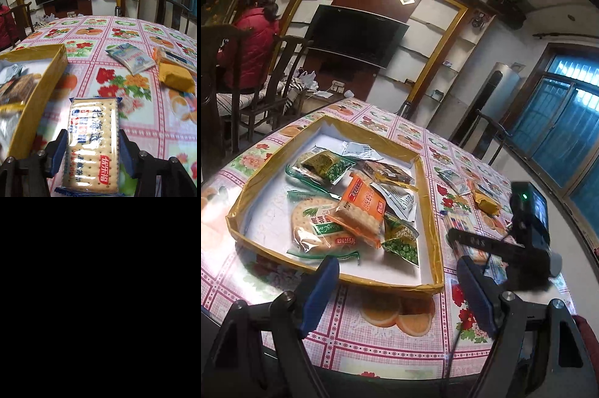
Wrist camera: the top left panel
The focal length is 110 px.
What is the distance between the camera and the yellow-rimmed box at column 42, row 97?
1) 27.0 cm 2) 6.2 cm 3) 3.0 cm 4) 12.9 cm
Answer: 4) 12.9 cm
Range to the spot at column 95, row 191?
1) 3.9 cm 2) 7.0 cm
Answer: 2) 7.0 cm
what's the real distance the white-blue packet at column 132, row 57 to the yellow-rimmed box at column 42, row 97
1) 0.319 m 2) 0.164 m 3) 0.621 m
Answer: 2) 0.164 m
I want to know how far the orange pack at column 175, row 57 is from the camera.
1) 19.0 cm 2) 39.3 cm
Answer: 1) 19.0 cm
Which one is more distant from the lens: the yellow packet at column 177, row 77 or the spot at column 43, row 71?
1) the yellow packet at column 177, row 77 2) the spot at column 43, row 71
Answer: 2) the spot at column 43, row 71
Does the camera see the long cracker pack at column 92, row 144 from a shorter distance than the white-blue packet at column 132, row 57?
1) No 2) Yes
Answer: 2) Yes
